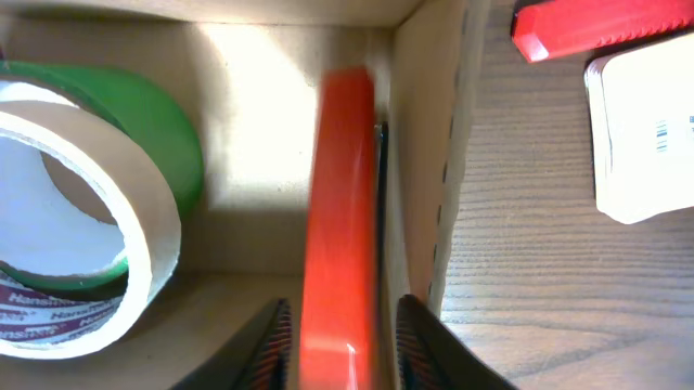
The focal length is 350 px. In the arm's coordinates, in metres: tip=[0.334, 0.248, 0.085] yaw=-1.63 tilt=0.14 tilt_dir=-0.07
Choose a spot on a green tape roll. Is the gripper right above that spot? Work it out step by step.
Green tape roll: pixel (112, 92)
Where the gripper would land: (342, 322)
Offset right in the picture ~ -0.086 m
Offset up in the picture ~ 0.058 m
Picture right, in the arm's axes = (cos(yaw), sin(yaw)) = (cos(-1.63), sin(-1.63)) = (-0.059, -0.998)
Picture up, in the arm's axes = (-sin(yaw), cos(yaw)) = (0.998, -0.059)
Move = offset right * picture right + offset up * picture up = -0.086 * (-0.059, -0.998) + 0.058 * (0.998, -0.059) = (0.063, 0.082) m
New position = tip + move = (0.334, 0.248) + (0.063, 0.082) = (0.397, 0.330) m
Distance to move = sqrt(0.063**2 + 0.082**2) = 0.103 m
Lined up (within 0.02 m)? 0.103 >= 0.02, so no
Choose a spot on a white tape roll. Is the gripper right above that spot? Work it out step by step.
White tape roll: pixel (54, 328)
Where the gripper would land: (342, 322)
Offset right in the picture ~ -0.107 m
Offset up in the picture ~ -0.025 m
Picture right, in the arm's axes = (cos(yaw), sin(yaw)) = (cos(-1.63), sin(-1.63)) = (-0.059, -0.998)
Picture up, in the arm's axes = (-sin(yaw), cos(yaw)) = (0.998, -0.059)
Move = offset right * picture right + offset up * picture up = -0.107 * (-0.059, -0.998) + (-0.025) * (0.998, -0.059) = (-0.019, 0.108) m
New position = tip + move = (0.334, 0.248) + (-0.019, 0.108) = (0.315, 0.356) m
Distance to move = sqrt((-0.019)**2 + 0.108**2) = 0.110 m
Lined up (within 0.02 m)? 0.110 >= 0.02, so no
